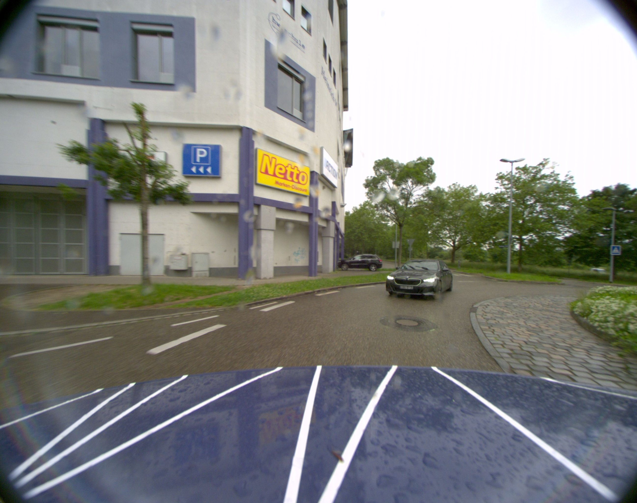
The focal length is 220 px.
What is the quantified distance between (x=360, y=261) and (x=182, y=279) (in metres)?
16.2

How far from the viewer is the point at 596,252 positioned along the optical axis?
84.4ft

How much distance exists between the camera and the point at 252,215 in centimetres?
1157

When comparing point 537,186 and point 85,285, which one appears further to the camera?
point 537,186

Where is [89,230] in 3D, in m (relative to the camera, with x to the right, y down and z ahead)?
(-13.16, -1.35, 12.81)

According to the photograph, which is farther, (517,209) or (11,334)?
(517,209)

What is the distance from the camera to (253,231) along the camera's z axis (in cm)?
1166

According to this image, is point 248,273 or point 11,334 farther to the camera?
point 248,273

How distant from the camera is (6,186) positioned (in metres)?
10.2

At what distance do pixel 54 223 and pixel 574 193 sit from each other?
4250 centimetres

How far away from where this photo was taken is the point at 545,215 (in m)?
25.1

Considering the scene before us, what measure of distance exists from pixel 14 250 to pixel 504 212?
1712 inches

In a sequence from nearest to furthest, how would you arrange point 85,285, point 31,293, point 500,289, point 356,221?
1. point 31,293
2. point 85,285
3. point 500,289
4. point 356,221

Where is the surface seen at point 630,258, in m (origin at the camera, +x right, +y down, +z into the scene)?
(31.40, 0.50, 22.58)

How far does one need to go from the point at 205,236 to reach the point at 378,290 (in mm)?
9593

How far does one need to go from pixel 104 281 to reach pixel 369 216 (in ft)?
149

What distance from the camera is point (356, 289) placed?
10.7 metres

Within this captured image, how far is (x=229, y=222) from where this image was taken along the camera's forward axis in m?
13.0

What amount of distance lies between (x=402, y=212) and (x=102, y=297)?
1494 centimetres

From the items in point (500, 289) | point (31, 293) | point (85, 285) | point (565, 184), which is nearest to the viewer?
point (31, 293)

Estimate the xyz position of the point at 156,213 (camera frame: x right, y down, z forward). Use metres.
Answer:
(-8.25, -2.03, 11.33)

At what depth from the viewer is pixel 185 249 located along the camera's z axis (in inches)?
452

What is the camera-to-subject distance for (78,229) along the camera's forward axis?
1269cm
